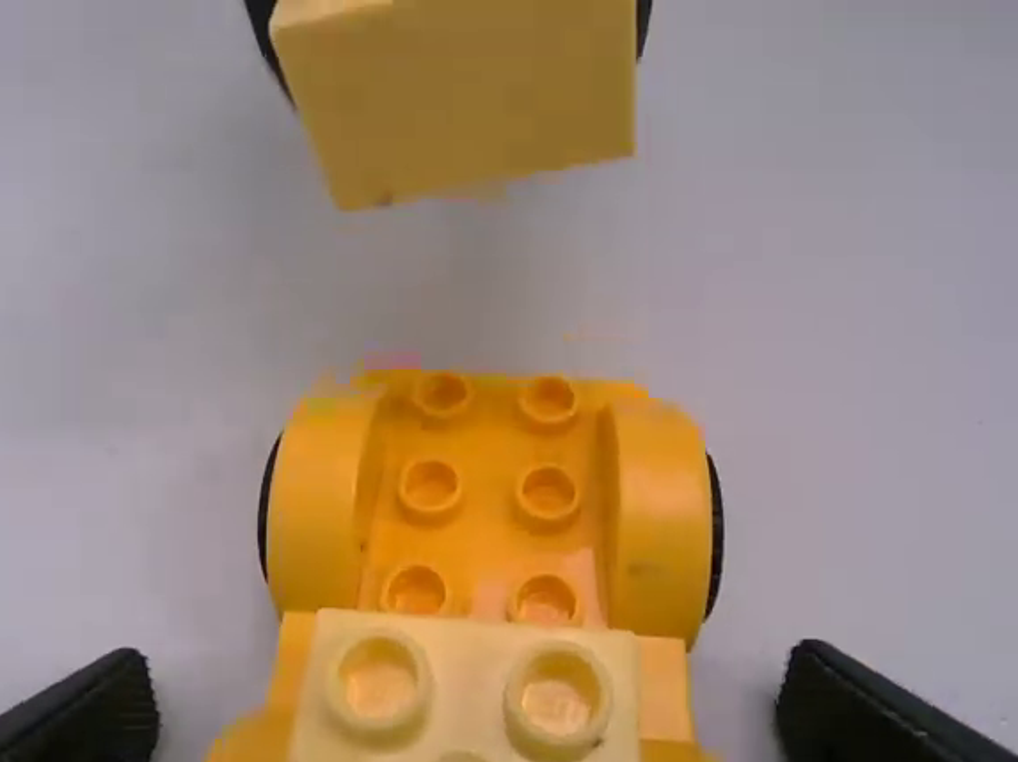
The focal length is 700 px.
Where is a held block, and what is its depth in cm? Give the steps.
Pixel: (459, 87)
Edges: (292, 104), (635, 104)
Apparent size = 635 - 292 = 343 px
Real size ≈ 3.7 cm
Depth = focal length × real size / apparent size = 700 × 3.7 / 343 = 7.6 cm
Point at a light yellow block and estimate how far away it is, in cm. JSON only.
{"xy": [459, 720], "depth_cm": 6.5}
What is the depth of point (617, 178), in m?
0.177
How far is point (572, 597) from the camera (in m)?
0.088
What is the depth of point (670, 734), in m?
0.079
